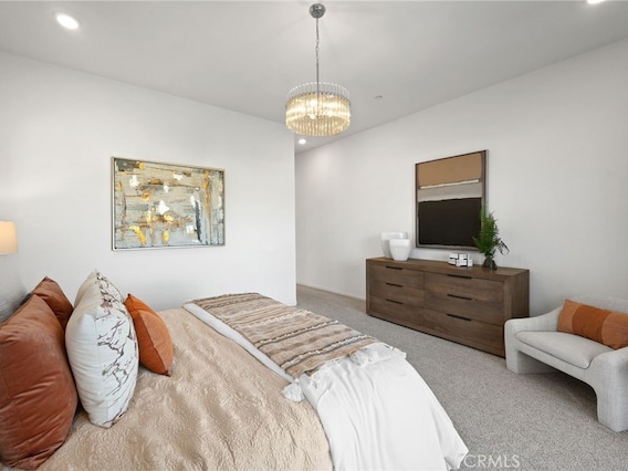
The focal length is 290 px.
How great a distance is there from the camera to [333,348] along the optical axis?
1.47m

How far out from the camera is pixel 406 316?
366 cm

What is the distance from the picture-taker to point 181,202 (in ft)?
11.2

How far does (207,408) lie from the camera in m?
1.07

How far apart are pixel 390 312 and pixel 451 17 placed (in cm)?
312

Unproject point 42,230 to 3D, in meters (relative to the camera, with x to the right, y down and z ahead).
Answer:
(-2.55, -0.05, 2.62)

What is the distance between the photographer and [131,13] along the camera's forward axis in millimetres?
2099

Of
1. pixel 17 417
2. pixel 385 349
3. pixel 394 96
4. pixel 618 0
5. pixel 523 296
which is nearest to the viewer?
pixel 17 417

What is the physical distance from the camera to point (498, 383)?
7.72ft

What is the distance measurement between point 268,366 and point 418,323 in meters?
2.64

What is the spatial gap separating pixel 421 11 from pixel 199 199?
2898 millimetres

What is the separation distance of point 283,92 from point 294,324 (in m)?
2.73

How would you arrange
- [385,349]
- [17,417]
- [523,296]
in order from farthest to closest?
[523,296], [385,349], [17,417]

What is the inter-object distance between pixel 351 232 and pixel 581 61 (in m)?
3.40

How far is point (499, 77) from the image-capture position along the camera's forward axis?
320 cm

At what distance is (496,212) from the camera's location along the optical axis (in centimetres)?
338

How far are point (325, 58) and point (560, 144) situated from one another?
246 centimetres

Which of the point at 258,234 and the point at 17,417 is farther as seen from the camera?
the point at 258,234

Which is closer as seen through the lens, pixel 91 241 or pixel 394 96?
pixel 91 241

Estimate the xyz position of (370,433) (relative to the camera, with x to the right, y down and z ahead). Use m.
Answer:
(0.22, 0.77, 1.12)

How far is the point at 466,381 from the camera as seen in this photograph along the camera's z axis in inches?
93.4

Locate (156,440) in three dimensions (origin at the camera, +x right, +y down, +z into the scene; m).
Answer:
(-0.50, 0.65, 0.90)

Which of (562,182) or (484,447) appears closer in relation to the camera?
(484,447)
